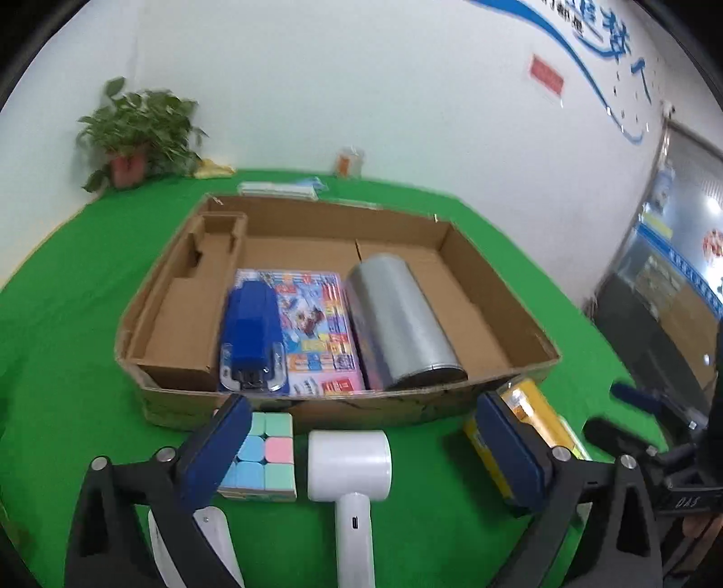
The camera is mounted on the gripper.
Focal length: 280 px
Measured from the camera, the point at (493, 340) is 38 cm away.
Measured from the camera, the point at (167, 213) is 53 cm away.
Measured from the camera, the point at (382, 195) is 84 cm away.
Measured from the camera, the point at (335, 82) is 69 cm away.
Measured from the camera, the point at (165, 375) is 19 cm away.
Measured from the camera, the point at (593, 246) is 149 cm away.
